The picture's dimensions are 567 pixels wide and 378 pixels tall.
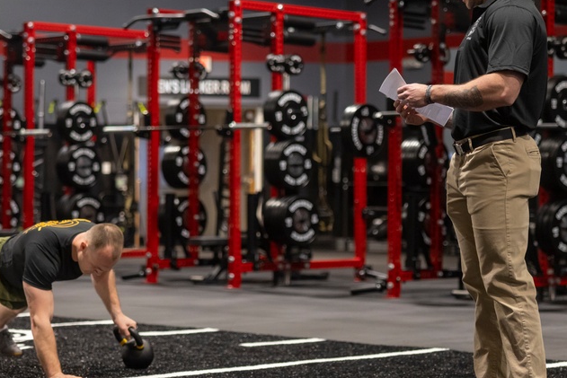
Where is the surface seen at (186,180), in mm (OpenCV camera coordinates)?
(-943, -87, 11704)

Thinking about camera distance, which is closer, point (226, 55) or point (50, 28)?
point (50, 28)

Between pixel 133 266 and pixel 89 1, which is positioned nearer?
pixel 133 266

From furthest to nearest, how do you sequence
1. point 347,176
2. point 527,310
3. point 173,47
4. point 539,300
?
1. point 347,176
2. point 173,47
3. point 539,300
4. point 527,310

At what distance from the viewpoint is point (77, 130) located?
12.1 meters

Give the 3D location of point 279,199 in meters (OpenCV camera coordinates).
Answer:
(-0.03, 0.10, 10.68)

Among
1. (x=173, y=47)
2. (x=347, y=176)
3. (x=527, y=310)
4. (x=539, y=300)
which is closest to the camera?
(x=527, y=310)

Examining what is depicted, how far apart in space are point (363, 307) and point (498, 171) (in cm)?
503

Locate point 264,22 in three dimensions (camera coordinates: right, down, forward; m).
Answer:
(-0.18, -1.58, 11.41)

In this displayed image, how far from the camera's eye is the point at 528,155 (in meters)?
4.12

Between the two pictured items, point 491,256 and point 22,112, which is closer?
point 491,256

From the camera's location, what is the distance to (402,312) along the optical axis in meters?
8.69

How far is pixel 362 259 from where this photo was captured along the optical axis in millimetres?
11162

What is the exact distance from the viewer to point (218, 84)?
56.1 feet

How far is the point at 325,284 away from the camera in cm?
1114

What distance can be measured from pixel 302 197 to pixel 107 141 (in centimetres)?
582

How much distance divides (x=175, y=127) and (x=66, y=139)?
1.51 m

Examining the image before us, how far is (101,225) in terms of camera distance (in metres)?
5.06

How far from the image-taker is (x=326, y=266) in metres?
11.1

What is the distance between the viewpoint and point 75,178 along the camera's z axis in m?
12.2

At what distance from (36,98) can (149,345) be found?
36.1ft

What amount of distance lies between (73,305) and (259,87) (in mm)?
8817

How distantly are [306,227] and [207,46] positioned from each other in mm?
2156
